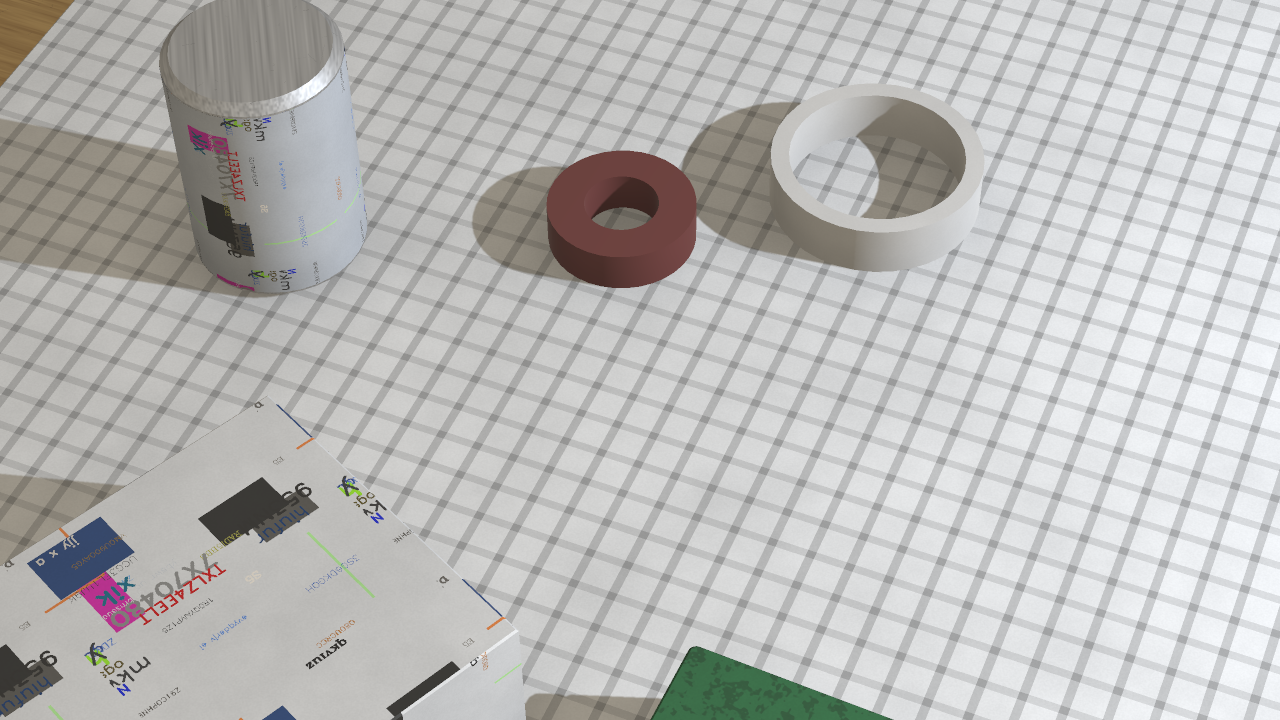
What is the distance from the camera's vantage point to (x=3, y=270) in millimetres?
1102

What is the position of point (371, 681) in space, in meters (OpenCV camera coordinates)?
(-0.092, 0.110, 0.882)

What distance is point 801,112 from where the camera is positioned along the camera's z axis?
1126mm

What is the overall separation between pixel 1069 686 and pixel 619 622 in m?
0.17

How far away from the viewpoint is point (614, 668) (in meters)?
0.96

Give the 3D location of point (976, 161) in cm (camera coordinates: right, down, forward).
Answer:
(14.4, -8.5, 110.4)

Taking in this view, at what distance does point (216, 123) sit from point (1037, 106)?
0.38 m

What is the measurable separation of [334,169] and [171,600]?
8.77 inches

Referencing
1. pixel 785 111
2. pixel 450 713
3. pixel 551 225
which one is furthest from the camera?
pixel 785 111

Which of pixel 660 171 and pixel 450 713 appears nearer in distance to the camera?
pixel 450 713

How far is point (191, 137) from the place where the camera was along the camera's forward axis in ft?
3.37

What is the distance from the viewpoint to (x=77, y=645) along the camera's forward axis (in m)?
0.89

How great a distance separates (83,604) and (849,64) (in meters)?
0.46

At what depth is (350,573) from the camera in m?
0.91

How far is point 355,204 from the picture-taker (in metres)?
1.08

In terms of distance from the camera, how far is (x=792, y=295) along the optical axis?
3.565 feet

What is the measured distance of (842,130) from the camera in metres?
1.15

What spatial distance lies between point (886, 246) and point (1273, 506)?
0.635 feet

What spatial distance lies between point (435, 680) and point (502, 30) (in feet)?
1.35

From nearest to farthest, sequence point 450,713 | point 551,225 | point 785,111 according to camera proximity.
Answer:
point 450,713
point 551,225
point 785,111

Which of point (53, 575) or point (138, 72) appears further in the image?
point (138, 72)

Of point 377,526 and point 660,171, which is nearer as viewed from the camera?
point 377,526

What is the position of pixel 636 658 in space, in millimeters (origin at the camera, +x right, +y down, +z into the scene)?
(-1, 112, 966)
